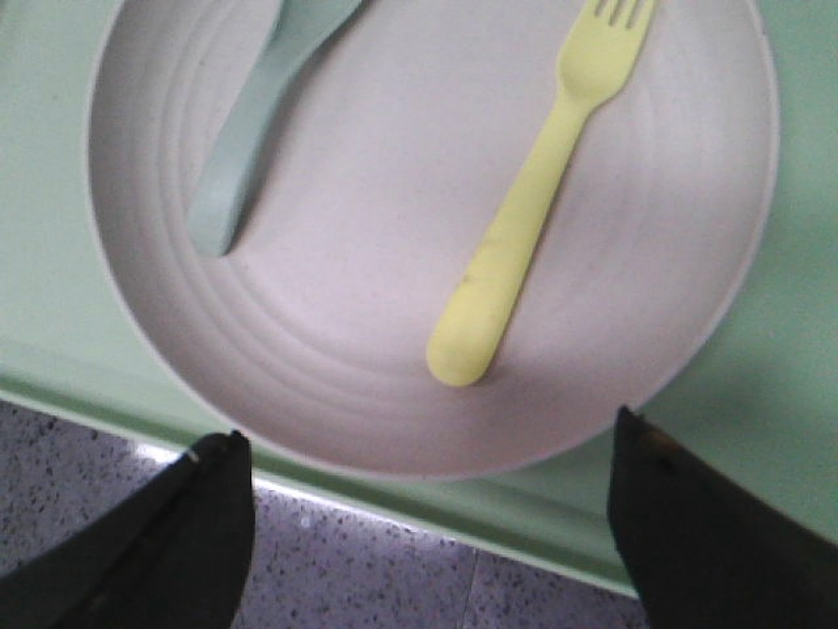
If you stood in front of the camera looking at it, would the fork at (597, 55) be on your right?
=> no
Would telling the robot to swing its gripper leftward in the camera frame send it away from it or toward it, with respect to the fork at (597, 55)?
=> away from it
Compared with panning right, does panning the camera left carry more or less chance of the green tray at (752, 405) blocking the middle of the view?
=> less
